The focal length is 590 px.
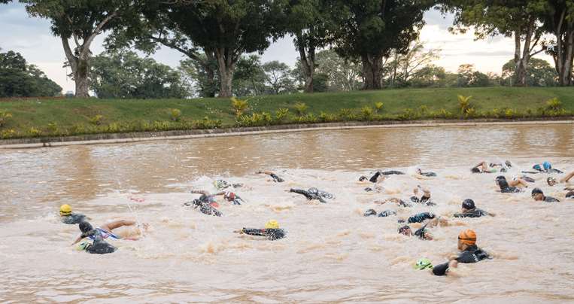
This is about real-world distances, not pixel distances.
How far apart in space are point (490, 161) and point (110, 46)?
4057 centimetres

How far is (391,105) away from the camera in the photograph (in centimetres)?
4125

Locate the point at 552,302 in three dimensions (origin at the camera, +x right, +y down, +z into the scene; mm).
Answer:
(3117, 1770, 6973)

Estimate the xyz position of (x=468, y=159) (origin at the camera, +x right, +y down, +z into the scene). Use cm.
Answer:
(592, 26, 1941)

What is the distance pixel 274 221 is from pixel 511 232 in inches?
165

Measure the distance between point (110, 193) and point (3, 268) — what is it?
599cm

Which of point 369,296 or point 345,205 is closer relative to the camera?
point 369,296

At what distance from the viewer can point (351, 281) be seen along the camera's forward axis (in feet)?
26.2

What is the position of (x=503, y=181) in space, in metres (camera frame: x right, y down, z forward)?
(5.09, 0.70, 13.97)

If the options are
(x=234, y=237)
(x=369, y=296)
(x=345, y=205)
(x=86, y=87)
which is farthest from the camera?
(x=86, y=87)

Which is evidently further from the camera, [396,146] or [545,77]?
[545,77]

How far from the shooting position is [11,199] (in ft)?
47.1

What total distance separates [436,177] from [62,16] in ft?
105

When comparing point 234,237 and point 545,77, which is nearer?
point 234,237

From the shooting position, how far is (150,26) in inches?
1855

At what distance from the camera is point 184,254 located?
944 cm

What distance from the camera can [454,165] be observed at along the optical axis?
18.3 meters

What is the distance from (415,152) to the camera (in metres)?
21.9

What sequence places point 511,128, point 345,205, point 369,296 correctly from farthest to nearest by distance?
point 511,128 → point 345,205 → point 369,296

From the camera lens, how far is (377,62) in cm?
5509

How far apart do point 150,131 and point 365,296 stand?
2619 cm

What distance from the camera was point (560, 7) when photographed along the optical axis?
158ft

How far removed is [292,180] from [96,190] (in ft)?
16.7
